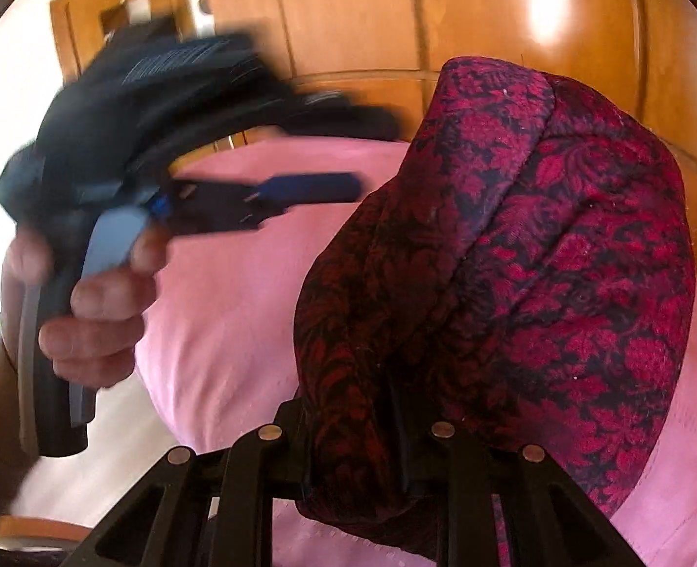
Which is farther away in this picture, point (415, 64) or point (328, 82)? Answer in JSON.
Answer: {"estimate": "point (328, 82)"}
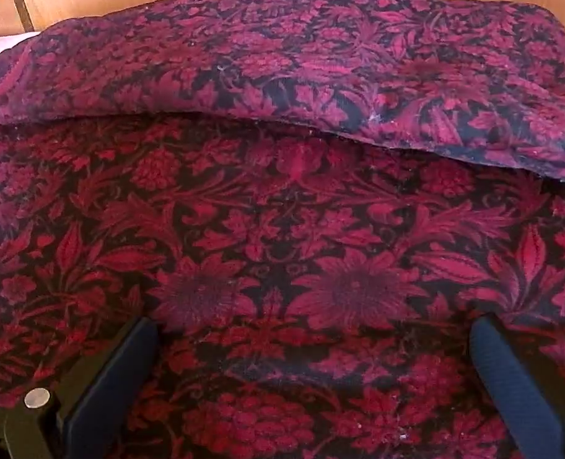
Which is farther away in this picture, point (240, 329) or point (540, 389)? Answer in JSON.
Answer: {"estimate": "point (240, 329)"}
